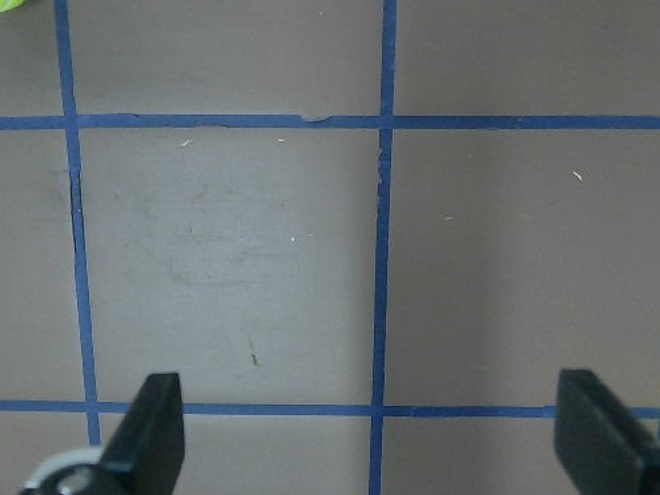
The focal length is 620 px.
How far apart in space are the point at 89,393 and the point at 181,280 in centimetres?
13.0

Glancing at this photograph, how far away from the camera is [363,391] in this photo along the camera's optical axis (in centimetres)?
52.7

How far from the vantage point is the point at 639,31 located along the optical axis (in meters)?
0.456

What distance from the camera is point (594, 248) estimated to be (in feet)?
1.628

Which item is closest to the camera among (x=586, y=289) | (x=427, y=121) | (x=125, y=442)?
(x=125, y=442)

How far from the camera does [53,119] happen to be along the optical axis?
0.472m

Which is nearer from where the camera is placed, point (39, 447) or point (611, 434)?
point (611, 434)

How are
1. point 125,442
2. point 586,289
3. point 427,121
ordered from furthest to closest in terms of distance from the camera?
point 586,289 > point 427,121 > point 125,442

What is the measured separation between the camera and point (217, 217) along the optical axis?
1.610 feet

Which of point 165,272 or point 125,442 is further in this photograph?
point 165,272

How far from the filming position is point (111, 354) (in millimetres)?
519

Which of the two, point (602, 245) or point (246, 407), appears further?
point (246, 407)

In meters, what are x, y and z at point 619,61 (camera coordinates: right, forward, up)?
(0.215, 0.461, 0.138)

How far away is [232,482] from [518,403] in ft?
0.837

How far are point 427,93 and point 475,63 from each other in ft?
0.136

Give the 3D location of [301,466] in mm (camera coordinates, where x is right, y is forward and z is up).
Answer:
(-25, 544, -189)

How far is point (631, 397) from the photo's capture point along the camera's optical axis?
52.7cm

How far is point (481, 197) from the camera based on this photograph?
0.486m

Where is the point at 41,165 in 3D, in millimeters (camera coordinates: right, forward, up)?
(-224, 481, 64)

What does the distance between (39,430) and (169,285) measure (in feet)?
0.581

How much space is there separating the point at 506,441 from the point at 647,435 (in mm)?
453

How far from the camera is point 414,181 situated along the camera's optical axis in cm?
48.3

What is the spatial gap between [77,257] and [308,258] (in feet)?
0.607
